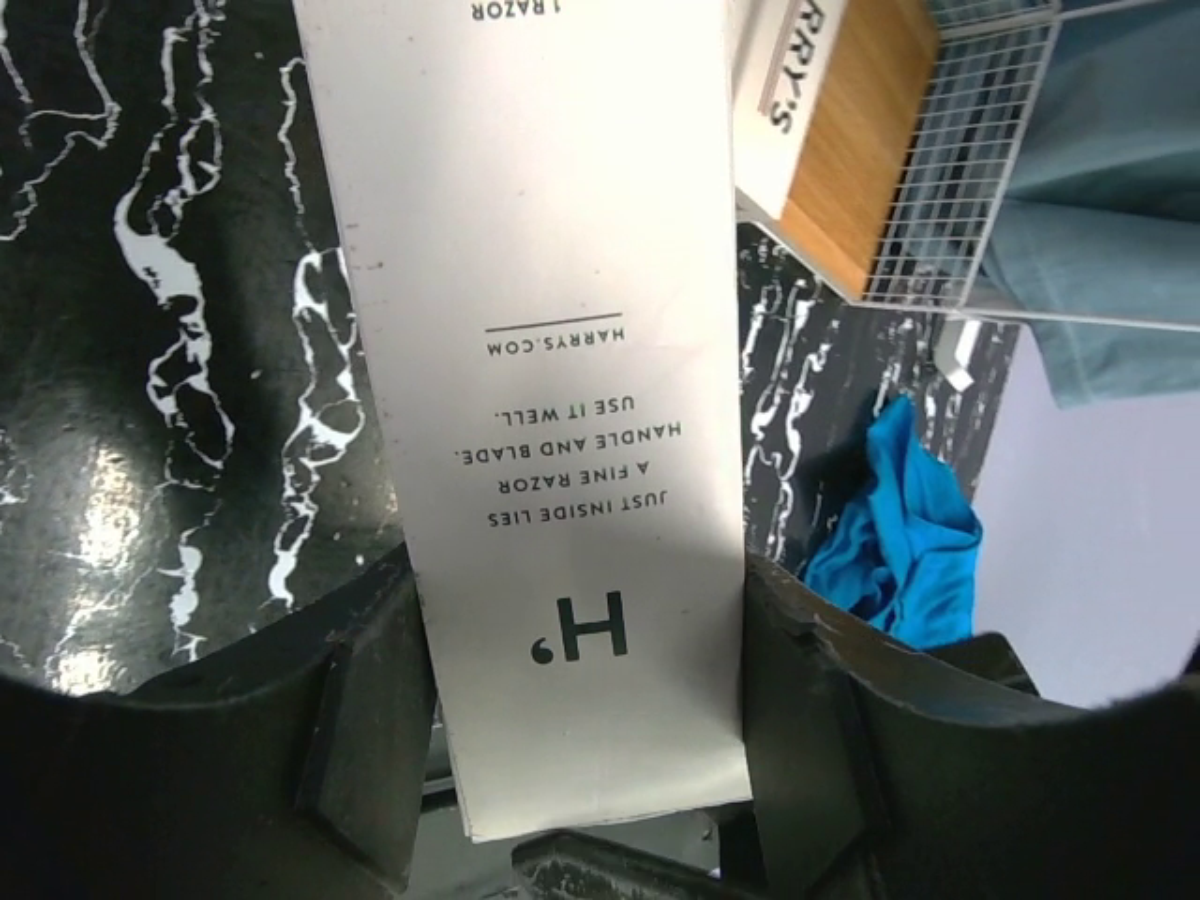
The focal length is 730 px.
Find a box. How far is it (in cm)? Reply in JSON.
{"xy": [531, 169], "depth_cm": 9.7}
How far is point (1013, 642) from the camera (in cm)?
78.3
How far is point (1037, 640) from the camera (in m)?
0.768
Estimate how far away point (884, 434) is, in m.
0.578
